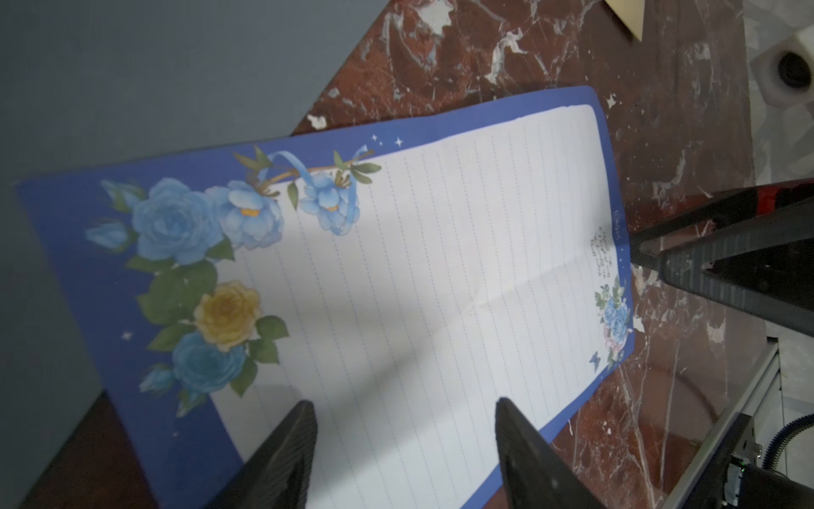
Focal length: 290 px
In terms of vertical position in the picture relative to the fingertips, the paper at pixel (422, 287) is further up.
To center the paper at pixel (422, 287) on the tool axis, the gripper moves 0.3 inches to the right and 0.8 inches up.
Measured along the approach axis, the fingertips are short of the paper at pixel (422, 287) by 1.6 inches.
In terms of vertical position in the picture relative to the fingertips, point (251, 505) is further down.
